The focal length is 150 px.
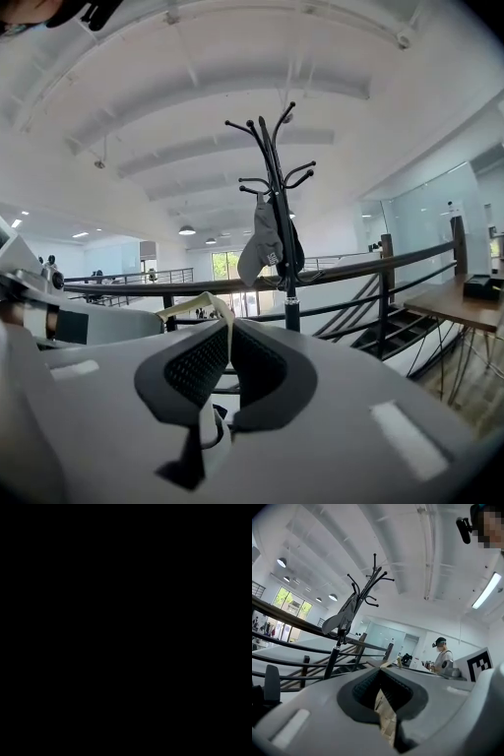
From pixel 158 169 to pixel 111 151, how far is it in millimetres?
1254

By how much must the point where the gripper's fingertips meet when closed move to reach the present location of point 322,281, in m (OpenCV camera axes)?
(0.409, 0.109, 0.685)

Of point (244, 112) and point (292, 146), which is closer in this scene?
point (244, 112)

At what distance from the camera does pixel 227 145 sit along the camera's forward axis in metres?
2.89

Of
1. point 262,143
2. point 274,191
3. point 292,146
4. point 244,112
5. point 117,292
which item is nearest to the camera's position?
point 262,143

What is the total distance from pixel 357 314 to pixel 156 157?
17.017ft

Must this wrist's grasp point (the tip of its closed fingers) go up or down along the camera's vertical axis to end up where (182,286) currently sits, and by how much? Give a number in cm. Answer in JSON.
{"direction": "down", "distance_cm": 15.2}

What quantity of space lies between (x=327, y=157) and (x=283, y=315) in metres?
4.37

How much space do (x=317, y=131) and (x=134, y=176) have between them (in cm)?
459.6

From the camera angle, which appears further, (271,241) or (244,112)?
(244,112)

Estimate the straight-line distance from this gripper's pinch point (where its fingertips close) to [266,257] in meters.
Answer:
0.34

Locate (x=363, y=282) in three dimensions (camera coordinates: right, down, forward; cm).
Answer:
(201.0, 53.7, 237.5)

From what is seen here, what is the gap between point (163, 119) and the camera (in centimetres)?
179.7

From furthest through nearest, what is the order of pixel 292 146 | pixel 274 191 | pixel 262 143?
pixel 292 146, pixel 274 191, pixel 262 143

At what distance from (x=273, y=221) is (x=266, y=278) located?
410 mm

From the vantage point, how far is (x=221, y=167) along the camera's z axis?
140.80 inches

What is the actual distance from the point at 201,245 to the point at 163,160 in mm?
3437

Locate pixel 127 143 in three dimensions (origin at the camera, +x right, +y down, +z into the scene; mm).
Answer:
(-2429, -2201, 1959)

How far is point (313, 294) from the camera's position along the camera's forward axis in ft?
7.85

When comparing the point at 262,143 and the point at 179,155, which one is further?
the point at 179,155

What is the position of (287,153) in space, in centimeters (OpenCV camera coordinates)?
(95.5, -248.1, 334.6)

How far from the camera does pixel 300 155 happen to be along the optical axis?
11.316 feet

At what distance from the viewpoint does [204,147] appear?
2.81 meters

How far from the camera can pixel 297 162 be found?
3.73 m

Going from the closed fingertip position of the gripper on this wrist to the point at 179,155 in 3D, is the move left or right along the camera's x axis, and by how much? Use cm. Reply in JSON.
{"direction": "left", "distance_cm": 160.7}

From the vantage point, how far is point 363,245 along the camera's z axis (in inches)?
133.87

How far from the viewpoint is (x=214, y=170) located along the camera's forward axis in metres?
3.63
